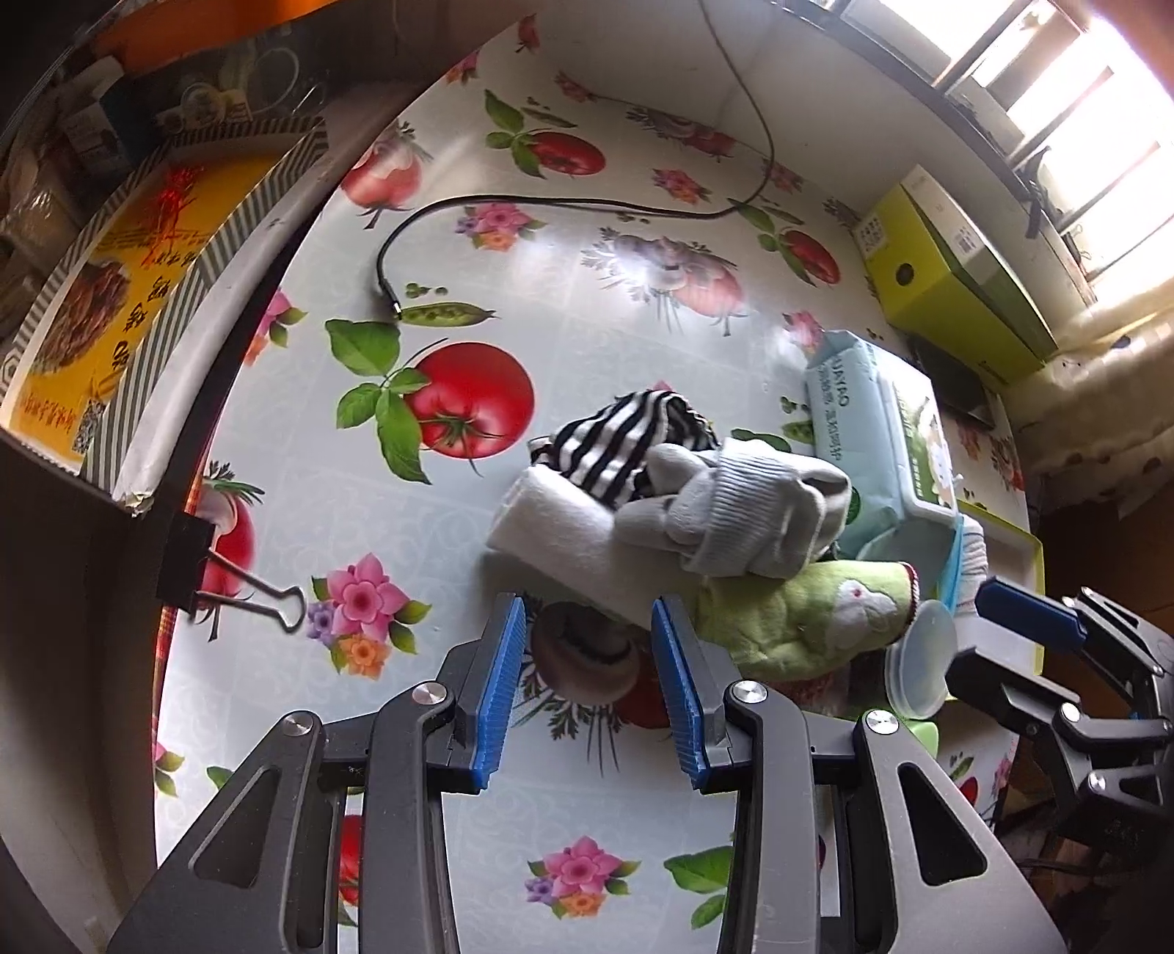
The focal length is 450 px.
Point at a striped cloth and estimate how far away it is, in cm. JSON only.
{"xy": [596, 452], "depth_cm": 19.4}
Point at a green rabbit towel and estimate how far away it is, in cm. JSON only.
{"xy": [800, 627], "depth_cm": 18.2}
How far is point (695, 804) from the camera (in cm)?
19.7
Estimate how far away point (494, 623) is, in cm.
10.6
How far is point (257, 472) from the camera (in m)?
0.188
